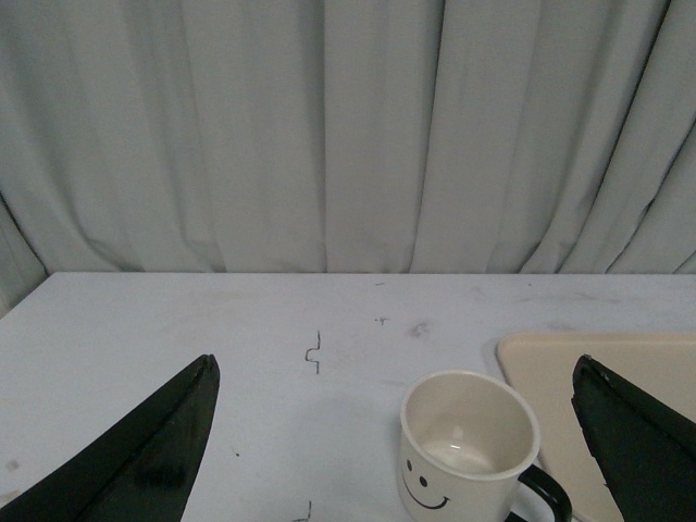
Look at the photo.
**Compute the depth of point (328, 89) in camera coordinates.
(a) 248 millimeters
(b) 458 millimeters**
(b)

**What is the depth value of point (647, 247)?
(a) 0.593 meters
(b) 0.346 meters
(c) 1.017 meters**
(a)

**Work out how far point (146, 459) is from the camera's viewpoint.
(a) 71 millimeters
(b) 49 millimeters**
(a)

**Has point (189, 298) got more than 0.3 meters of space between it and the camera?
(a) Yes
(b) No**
(a)

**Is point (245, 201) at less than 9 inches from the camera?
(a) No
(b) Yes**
(a)

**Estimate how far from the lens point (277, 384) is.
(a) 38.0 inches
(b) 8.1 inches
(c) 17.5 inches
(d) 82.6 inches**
(c)

